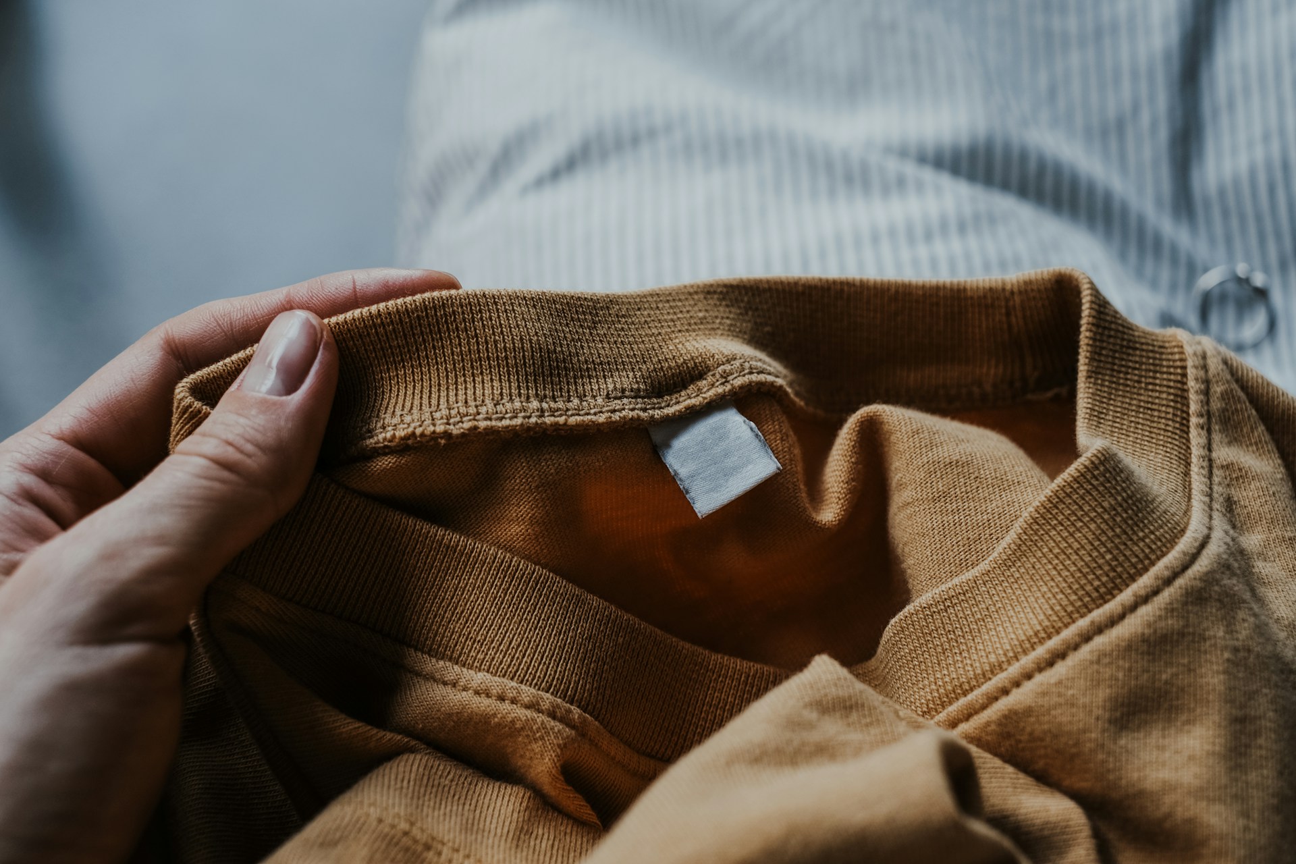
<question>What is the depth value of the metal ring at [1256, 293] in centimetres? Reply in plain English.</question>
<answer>The camera is separated from the metal ring at [1256, 293] by 27.2 centimeters.</answer>
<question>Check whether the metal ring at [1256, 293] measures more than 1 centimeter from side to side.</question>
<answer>yep</answer>
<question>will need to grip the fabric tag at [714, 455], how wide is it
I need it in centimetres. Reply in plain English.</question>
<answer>For the fabric tag at [714, 455], the width is 2.2 centimeters.</answer>
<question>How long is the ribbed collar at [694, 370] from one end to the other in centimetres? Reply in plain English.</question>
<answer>The estimated length of the ribbed collar at [694, 370] is 18.5 centimeters.</answer>
